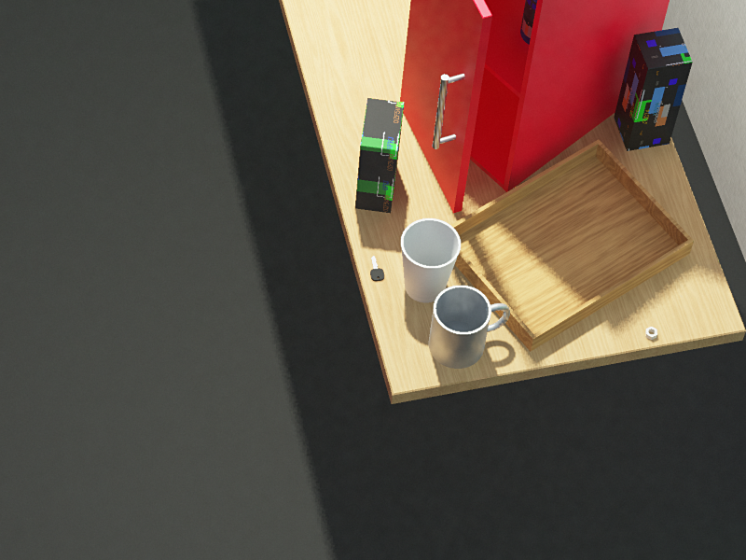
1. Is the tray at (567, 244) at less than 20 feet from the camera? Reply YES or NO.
YES
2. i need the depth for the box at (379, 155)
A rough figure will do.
11 feet
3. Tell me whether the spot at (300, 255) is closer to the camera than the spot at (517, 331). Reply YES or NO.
NO
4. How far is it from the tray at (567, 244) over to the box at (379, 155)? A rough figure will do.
1 foot
